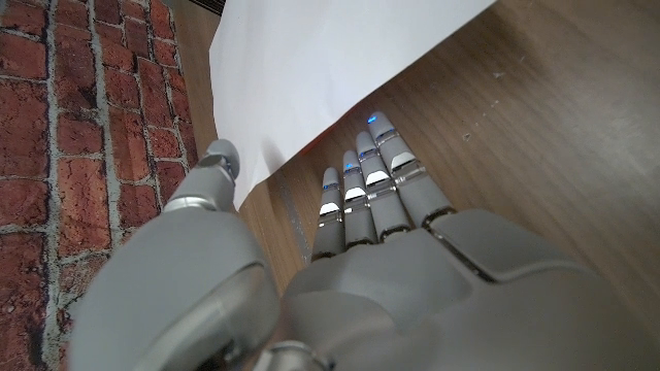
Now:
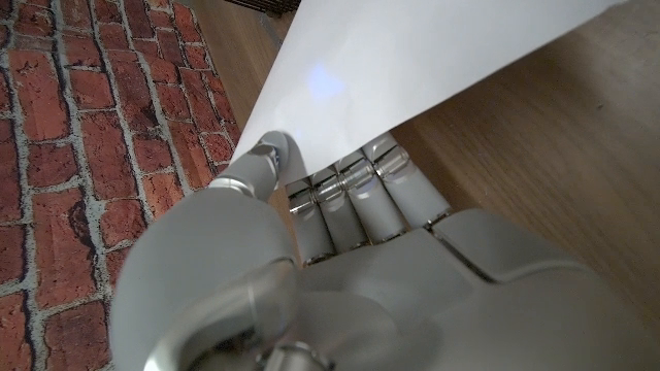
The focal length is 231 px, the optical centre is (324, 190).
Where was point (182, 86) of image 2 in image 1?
[136, 75]
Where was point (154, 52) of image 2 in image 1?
[116, 38]
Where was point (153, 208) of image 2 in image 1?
[63, 194]
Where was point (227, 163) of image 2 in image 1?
[170, 161]
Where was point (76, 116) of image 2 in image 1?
out of view
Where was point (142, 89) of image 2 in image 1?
[87, 68]
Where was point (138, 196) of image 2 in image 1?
[48, 178]
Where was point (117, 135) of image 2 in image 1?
[39, 109]
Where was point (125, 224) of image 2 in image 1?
[18, 206]
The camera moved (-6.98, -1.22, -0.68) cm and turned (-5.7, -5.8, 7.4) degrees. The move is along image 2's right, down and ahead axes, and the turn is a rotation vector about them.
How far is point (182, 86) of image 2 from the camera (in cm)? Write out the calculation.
In image 1: (136, 75)
Lens distortion: small, but non-square pixels can throw off triangulation
Estimated depth ≈ 59.7 cm
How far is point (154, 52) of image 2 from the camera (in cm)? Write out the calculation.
In image 1: (116, 38)
Lens distortion: small, but non-square pixels can throw off triangulation
Estimated depth ≈ 69.3 cm
